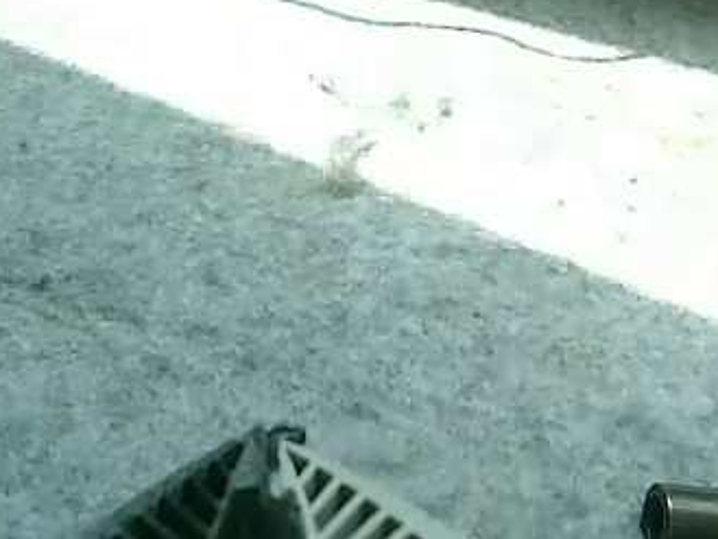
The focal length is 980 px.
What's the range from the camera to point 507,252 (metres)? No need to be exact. That's 0.30 metres.
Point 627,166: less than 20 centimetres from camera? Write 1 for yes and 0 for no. 0
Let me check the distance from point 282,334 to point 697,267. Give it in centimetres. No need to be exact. approx 13 centimetres
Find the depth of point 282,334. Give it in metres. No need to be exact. 0.27 metres, roughly.
